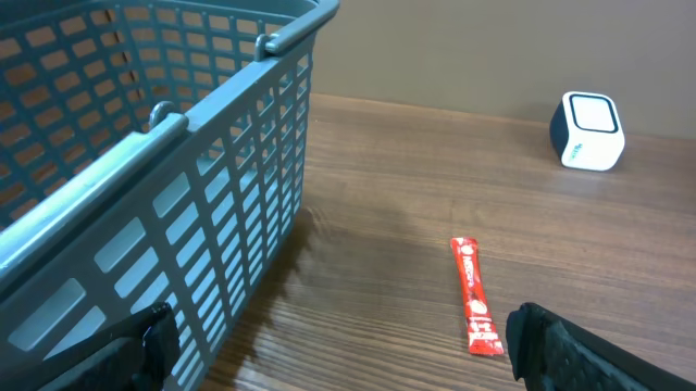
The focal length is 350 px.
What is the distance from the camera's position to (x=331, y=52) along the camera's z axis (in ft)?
2.344

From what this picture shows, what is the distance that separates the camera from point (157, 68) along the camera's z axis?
0.442 metres

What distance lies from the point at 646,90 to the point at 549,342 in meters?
0.791

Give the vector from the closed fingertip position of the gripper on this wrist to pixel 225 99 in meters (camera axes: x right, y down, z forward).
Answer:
(-0.066, -0.086, 0.095)

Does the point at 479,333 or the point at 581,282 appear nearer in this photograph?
the point at 479,333

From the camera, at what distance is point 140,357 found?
0.080 m

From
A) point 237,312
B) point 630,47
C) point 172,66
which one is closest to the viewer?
point 237,312

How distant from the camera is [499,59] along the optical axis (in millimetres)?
660

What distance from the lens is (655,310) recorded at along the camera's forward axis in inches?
16.20

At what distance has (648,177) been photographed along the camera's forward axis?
60.1cm

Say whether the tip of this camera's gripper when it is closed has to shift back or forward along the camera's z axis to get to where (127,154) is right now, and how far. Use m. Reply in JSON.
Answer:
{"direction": "forward", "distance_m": 0.040}

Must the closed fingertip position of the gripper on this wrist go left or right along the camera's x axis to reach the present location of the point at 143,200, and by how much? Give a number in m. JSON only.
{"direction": "left", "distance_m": 0.095}

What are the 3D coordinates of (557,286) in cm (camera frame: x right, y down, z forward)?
(25.6, 11.1, 43.2)

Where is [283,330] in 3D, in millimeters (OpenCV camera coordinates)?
(-71, 144, 379)

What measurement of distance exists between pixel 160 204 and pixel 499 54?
2.161 feet

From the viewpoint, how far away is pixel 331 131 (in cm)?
66.5

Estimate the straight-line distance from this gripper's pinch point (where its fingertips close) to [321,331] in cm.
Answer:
30.6

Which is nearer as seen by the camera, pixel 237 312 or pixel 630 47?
pixel 237 312

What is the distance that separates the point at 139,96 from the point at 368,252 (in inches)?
14.31

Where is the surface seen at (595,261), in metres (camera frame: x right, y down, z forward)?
(0.326, 0.086, 0.463)

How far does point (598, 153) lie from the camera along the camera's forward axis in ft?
1.923

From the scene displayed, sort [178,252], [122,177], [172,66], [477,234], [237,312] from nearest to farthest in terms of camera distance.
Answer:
[122,177] < [178,252] < [237,312] < [172,66] < [477,234]

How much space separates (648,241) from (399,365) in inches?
16.09

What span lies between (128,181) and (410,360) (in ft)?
1.038

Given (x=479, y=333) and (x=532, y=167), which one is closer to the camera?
(x=479, y=333)

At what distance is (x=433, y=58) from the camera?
68.2 centimetres

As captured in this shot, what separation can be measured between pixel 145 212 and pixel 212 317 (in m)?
0.153
